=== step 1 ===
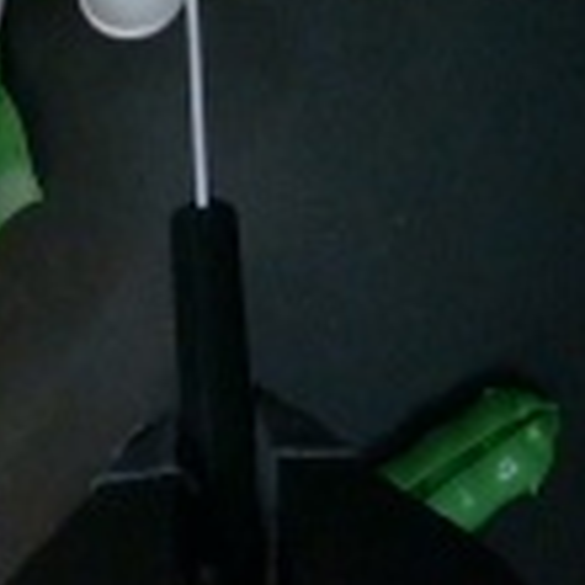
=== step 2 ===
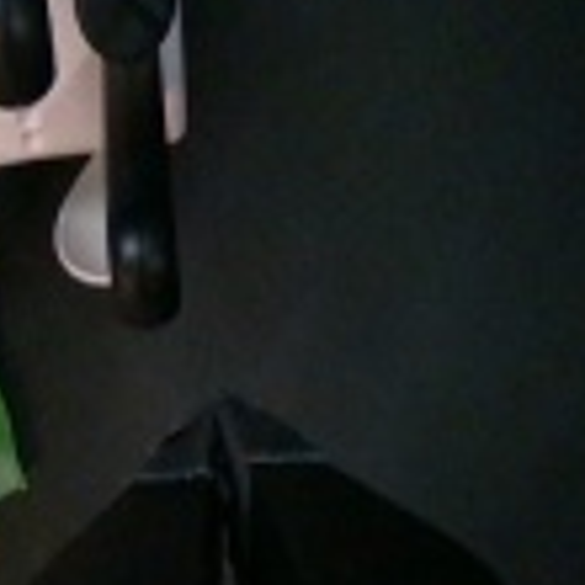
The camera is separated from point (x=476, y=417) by 304 mm.
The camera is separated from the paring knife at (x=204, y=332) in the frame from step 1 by 131 mm.
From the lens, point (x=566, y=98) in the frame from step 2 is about 300 mm away.
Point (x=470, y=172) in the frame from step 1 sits 324 mm from the camera.
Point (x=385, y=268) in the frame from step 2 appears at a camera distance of 295 mm.
